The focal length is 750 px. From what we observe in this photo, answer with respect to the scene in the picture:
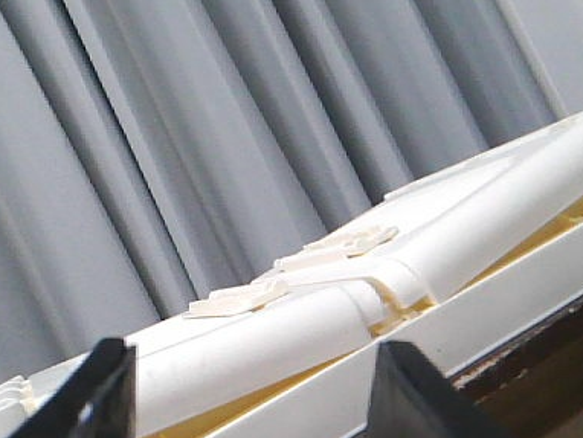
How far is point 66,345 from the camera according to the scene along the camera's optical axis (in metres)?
0.835

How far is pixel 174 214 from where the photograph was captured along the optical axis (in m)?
0.845

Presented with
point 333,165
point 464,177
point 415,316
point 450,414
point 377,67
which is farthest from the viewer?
point 377,67

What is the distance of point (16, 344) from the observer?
792 mm

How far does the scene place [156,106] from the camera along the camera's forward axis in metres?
0.894

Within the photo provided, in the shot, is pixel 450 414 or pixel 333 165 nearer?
pixel 450 414

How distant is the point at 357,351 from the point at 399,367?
21.1 cm

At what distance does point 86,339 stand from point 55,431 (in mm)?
778

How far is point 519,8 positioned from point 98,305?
2.328 feet

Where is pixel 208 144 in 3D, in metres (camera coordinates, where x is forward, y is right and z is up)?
(0.896, -0.100, 0.090)

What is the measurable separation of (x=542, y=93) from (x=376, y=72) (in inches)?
9.92

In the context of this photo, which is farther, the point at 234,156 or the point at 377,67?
the point at 377,67

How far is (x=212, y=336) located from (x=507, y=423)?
0.726 ft

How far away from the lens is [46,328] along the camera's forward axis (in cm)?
83.5

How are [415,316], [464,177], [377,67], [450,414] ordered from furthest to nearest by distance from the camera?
[377,67] > [464,177] > [415,316] > [450,414]

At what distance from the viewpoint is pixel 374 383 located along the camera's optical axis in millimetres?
114

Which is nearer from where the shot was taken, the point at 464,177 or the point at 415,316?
the point at 415,316

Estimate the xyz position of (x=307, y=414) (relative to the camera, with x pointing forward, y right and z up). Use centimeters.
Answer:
(29.9, 0.6, -7.6)

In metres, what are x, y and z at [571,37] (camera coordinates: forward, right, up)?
(1.090, 0.399, 0.260)

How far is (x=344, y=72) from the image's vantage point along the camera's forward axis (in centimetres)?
96.5

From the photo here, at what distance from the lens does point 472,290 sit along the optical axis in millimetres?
332

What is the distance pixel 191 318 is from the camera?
433 mm

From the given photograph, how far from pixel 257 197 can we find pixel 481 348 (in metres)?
0.579
